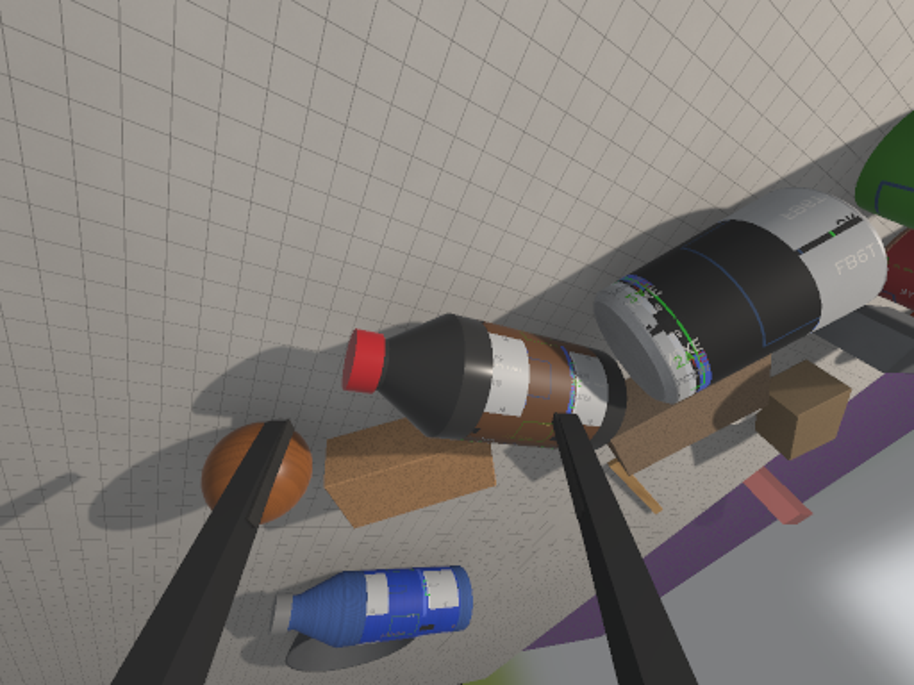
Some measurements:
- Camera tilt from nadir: 39 degrees
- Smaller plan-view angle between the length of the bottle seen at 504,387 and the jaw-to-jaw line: 24 degrees
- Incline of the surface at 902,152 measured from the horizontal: 84 degrees
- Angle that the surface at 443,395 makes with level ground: 39 degrees
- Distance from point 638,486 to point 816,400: 0.18 m
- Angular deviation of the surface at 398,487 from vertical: 90 degrees
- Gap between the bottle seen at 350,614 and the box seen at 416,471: 0.13 m
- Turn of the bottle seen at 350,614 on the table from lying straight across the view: 25 degrees
